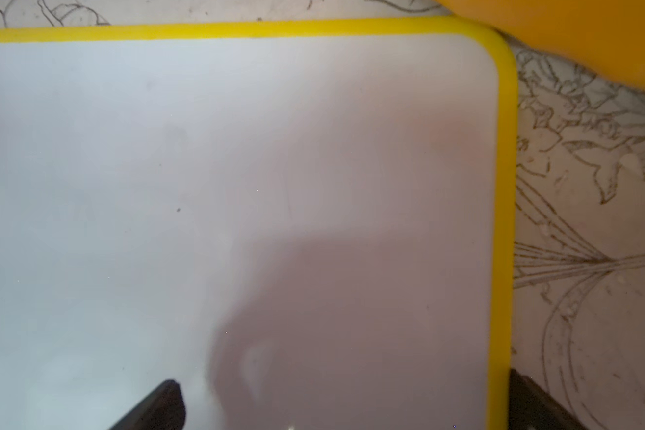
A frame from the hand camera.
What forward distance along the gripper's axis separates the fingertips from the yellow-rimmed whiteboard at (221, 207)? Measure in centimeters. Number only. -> 4.3
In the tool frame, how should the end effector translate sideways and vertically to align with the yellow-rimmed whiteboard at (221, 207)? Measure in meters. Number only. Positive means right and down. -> -0.044, -0.036
